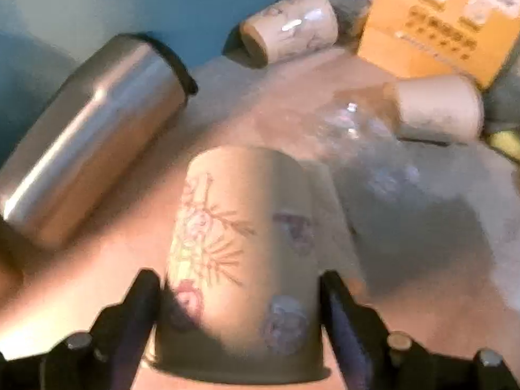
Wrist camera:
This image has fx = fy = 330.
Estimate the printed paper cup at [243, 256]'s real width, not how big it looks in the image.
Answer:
A grasp on the printed paper cup at [243, 256] requires a jaw opening of about 2.0 in.
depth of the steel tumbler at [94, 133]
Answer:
From the lens, the steel tumbler at [94, 133] is about 7.6 in away.
